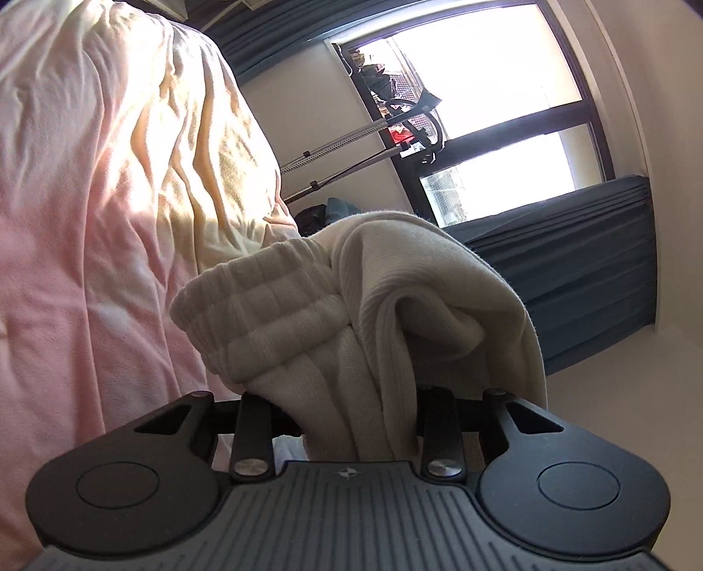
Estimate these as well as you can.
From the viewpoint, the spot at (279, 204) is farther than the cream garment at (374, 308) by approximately forty centimetres.
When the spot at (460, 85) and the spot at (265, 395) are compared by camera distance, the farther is the spot at (460, 85).
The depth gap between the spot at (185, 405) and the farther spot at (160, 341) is fourteen centimetres.
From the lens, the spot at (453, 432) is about seven centimetres away.
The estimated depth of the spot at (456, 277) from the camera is nine centimetres.
